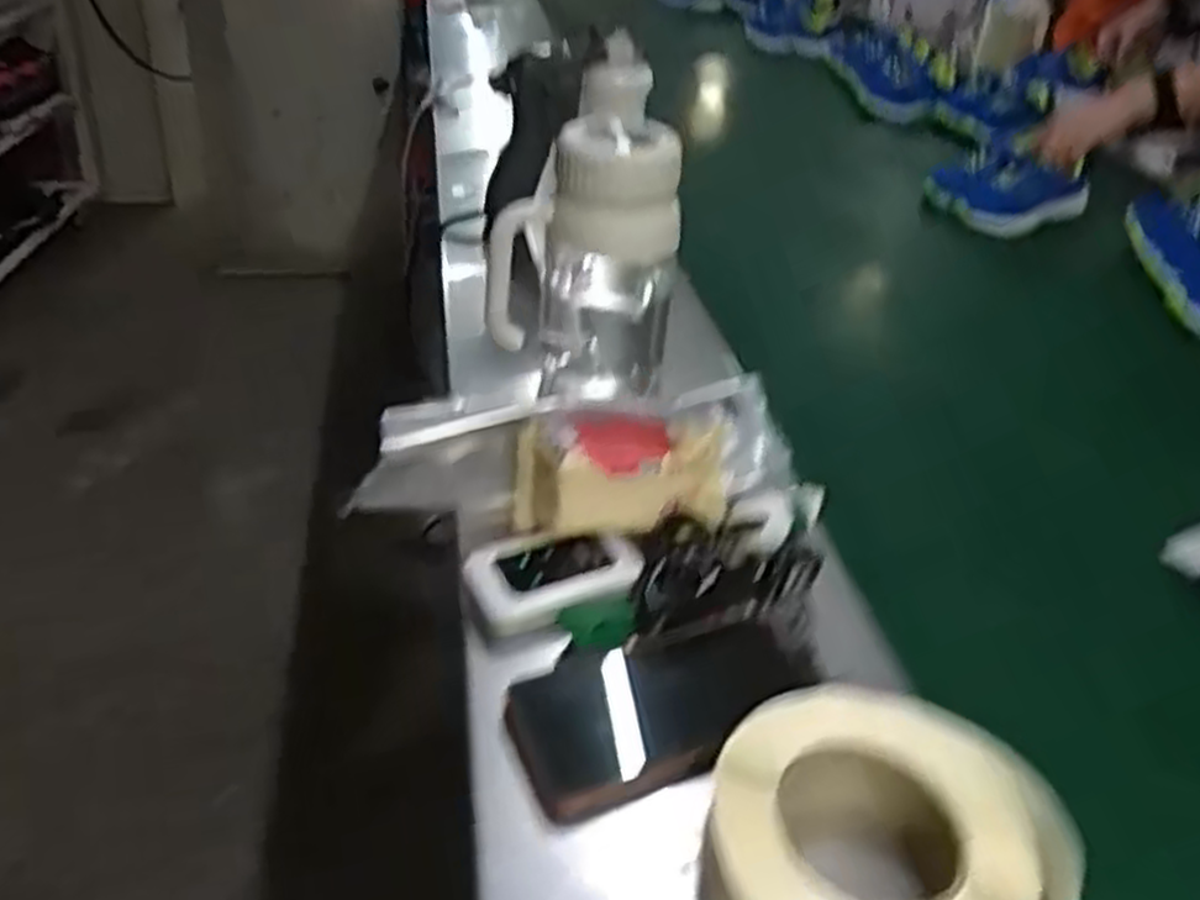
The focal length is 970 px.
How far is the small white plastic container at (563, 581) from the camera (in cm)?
58.3
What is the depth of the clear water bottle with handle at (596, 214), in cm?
73.6
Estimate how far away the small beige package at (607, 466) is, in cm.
62.0
